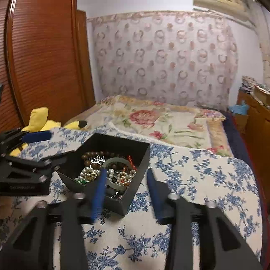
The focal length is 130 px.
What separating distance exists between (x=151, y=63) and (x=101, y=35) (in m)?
0.988

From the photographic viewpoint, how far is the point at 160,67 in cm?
172.2

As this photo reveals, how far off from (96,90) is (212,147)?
2098mm

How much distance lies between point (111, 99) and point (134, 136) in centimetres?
70.8

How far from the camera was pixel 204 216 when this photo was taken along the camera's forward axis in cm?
5.8

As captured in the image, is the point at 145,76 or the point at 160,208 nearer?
the point at 160,208

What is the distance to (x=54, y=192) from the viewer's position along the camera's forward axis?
20.4cm

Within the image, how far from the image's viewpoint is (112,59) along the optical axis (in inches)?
72.14

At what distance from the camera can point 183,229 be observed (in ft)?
0.152

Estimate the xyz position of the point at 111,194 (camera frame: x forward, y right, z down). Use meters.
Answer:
(0.202, -0.039, 0.103)

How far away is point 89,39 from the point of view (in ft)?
5.436

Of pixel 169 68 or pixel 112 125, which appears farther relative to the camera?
pixel 169 68

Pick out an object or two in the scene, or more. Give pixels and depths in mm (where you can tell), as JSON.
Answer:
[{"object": "black open box", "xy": [119, 138], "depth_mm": 258}, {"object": "slatted wooden door", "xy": [33, 62], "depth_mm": 591}, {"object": "pale green bangle", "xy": [115, 160]}, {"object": "yellow plush toy", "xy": [44, 122], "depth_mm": 572}]

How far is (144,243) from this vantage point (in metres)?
0.135

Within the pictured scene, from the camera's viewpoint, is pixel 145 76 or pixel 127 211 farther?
pixel 145 76

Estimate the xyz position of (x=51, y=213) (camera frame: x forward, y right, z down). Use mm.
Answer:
(56, -51, 49)

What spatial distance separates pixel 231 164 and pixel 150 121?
810mm

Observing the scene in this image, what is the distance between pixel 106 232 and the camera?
15.0 cm
